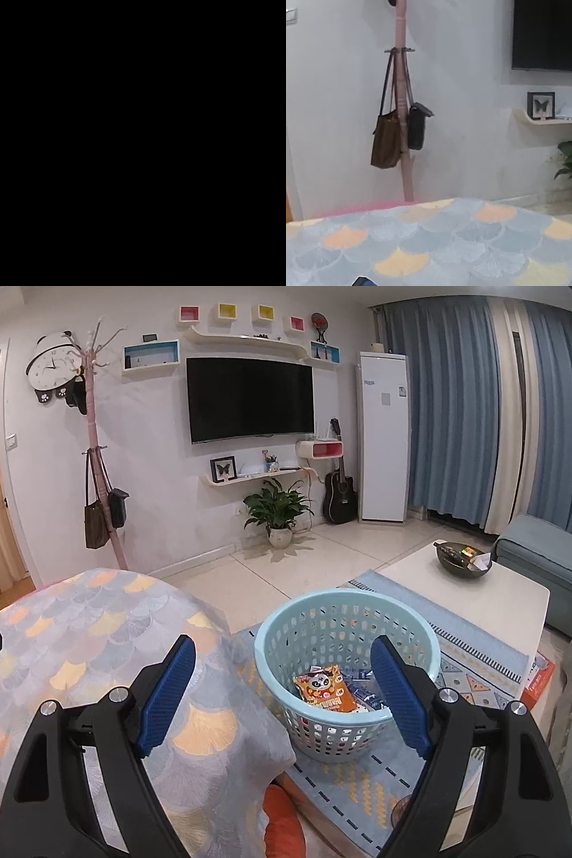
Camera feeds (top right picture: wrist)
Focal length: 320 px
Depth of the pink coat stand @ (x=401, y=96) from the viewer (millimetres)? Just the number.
1493
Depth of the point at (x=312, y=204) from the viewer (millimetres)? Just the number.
1799
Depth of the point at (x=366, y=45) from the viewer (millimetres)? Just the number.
1659
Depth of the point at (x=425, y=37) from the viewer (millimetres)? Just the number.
1702
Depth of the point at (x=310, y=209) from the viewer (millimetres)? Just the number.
1806
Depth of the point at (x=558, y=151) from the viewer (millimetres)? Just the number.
1986
